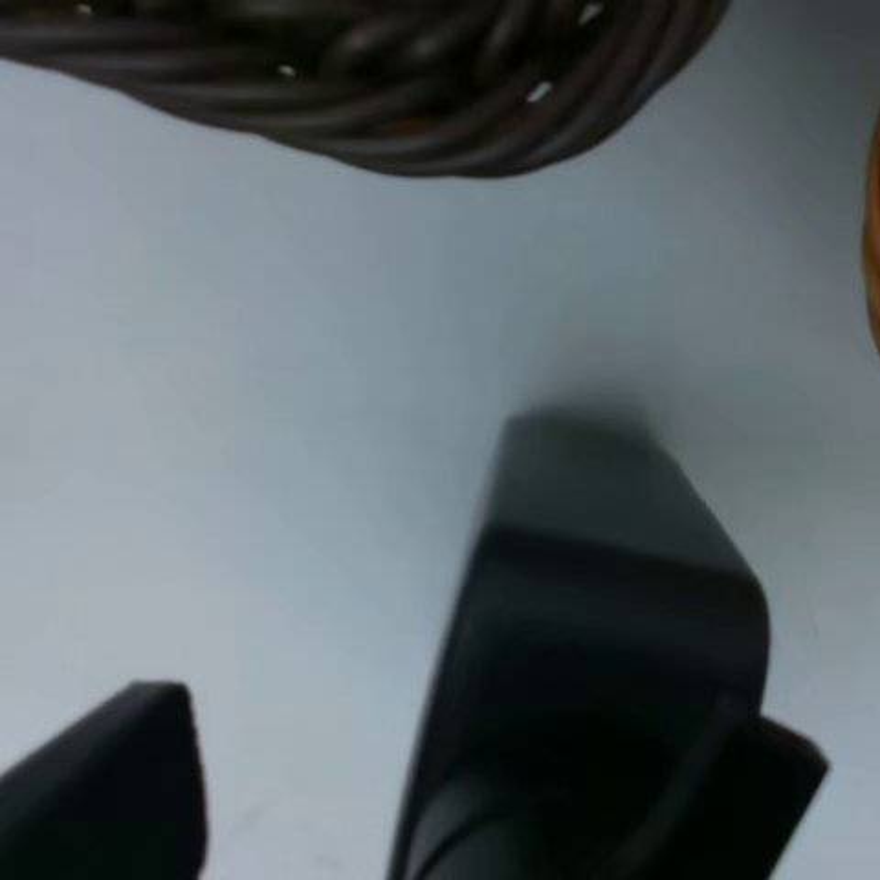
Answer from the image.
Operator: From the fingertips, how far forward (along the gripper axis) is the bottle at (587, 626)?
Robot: 0.5 cm along the approach axis.
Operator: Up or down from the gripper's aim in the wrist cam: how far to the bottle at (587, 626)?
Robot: Roughly 1.0 cm up.
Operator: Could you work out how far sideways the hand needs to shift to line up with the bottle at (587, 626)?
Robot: 0.4 cm left, approximately.
